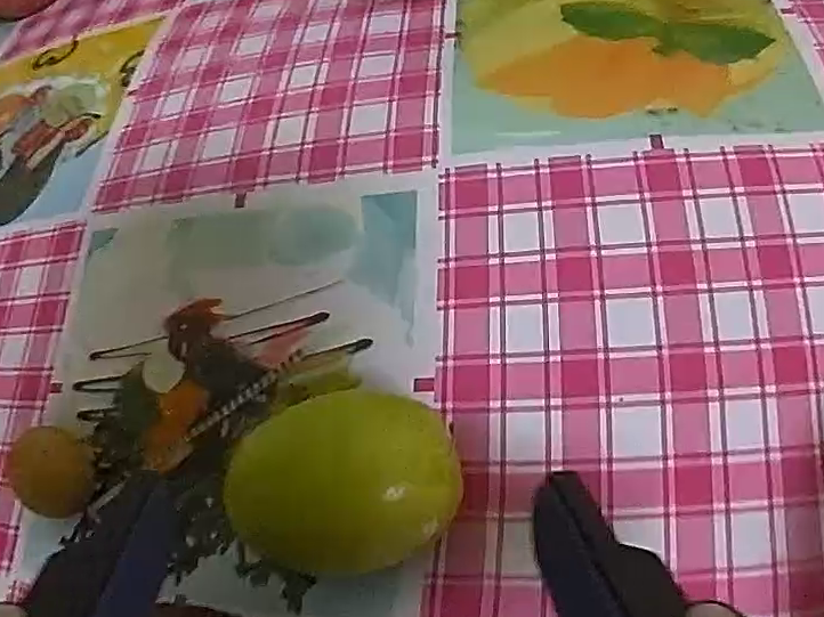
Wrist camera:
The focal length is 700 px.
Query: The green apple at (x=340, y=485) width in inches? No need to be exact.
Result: 2 inches.
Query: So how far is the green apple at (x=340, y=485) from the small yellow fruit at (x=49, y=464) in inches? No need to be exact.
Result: 4 inches.
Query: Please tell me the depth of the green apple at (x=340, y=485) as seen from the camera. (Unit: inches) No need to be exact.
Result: 5 inches.
